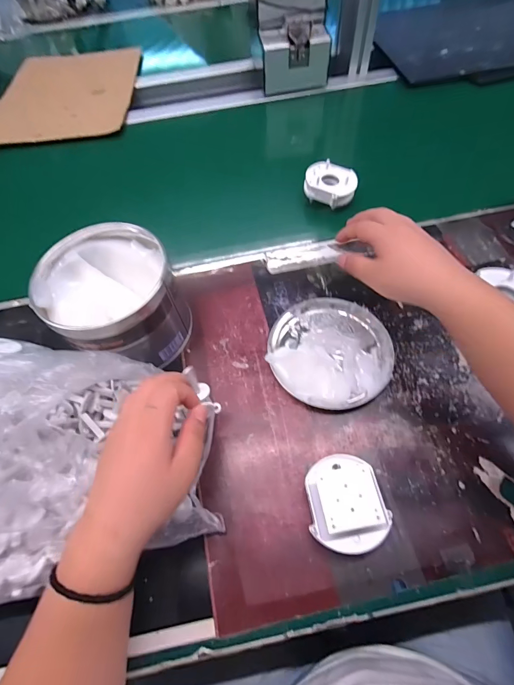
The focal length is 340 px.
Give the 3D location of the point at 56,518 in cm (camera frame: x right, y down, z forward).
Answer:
(-15.6, 13.7, 26.5)

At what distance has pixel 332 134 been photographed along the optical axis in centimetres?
82.4

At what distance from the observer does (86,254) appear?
35.7 centimetres

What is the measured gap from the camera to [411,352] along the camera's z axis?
368 millimetres

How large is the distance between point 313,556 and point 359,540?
4.5cm

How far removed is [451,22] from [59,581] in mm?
1186

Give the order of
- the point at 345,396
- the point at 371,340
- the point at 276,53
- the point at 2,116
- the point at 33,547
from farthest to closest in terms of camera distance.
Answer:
the point at 2,116 → the point at 276,53 → the point at 371,340 → the point at 345,396 → the point at 33,547

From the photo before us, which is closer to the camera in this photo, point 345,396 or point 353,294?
point 345,396

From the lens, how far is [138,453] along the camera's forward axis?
23.3cm

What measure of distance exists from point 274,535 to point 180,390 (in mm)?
149

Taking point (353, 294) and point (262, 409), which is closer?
point (262, 409)

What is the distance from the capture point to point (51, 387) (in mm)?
256

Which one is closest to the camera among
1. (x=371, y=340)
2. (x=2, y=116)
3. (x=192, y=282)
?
(x=371, y=340)

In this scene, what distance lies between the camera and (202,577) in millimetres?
282

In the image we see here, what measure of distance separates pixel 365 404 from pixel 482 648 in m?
0.32

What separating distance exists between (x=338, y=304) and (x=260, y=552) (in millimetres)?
265

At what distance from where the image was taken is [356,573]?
27.4 centimetres

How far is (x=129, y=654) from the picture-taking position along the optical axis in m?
0.25

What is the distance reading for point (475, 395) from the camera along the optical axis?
33.8cm

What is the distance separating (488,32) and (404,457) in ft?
3.12

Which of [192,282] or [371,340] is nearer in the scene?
[371,340]

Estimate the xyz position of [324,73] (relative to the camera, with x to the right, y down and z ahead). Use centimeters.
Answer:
(12.9, -51.3, 64.9)

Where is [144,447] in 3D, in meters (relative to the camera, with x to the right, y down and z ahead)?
(-0.077, 0.072, 0.234)
